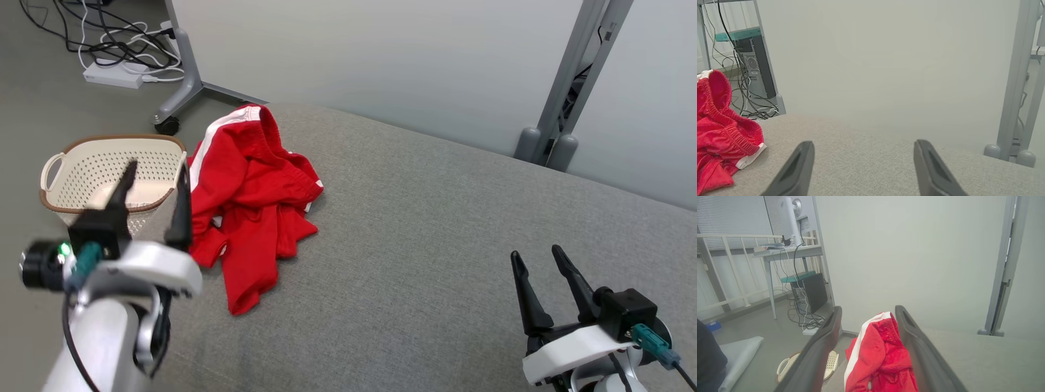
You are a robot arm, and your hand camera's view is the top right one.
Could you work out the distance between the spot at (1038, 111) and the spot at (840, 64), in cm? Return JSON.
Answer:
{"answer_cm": 59.2}
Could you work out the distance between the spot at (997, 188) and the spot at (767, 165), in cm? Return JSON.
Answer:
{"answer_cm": 33.0}
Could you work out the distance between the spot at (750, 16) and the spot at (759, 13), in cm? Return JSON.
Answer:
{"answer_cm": 159.0}
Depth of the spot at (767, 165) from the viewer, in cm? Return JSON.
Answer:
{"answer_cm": 37.4}
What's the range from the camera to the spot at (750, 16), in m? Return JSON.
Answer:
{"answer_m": 2.414}
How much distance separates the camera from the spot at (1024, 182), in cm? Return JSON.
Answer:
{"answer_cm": 31.4}
